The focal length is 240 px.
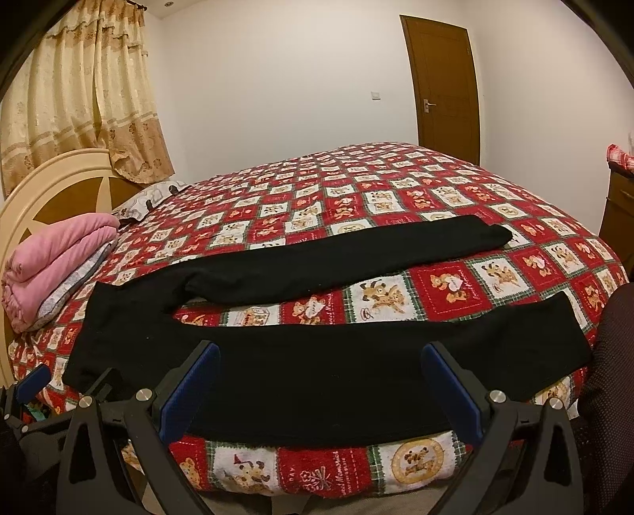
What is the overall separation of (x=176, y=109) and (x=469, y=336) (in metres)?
2.786

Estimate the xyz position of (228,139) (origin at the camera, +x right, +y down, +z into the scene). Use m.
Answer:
(-0.892, -1.304, 2.012)

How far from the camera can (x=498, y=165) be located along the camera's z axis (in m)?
2.003

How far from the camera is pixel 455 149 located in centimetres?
224.7

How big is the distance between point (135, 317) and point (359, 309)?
0.348m

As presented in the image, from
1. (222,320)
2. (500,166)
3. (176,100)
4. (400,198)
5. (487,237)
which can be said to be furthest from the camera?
(500,166)

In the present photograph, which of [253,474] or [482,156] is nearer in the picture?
[253,474]

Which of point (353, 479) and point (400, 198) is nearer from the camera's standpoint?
point (353, 479)

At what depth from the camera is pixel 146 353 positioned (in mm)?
257

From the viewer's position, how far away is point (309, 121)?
203.9cm

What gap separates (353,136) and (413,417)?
8.207 ft

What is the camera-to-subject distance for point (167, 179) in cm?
161.0

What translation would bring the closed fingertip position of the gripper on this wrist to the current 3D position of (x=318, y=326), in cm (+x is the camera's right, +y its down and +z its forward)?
(-0.2, 2.3, 13.9)

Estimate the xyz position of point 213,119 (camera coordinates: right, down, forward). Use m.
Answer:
(-1.032, -1.502, 1.878)

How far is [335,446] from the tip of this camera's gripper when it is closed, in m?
0.126

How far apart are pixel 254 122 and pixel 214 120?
1.323 feet

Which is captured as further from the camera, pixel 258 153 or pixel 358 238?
pixel 258 153

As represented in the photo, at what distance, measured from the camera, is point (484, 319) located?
0.787 feet

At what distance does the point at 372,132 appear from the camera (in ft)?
7.089

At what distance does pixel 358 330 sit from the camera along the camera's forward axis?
0.833 feet

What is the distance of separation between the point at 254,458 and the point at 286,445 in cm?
3.4

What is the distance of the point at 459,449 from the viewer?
15.1cm

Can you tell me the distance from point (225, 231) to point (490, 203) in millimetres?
712

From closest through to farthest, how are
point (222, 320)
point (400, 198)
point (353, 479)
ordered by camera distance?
point (353, 479)
point (222, 320)
point (400, 198)

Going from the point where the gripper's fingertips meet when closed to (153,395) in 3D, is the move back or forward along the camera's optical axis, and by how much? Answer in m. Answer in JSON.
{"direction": "back", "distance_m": 0.065}

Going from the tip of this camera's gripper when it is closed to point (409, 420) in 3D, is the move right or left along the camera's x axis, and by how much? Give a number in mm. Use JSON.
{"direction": "right", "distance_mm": 79}

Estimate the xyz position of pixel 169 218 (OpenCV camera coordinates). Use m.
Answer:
(-0.589, -0.213, 0.809)
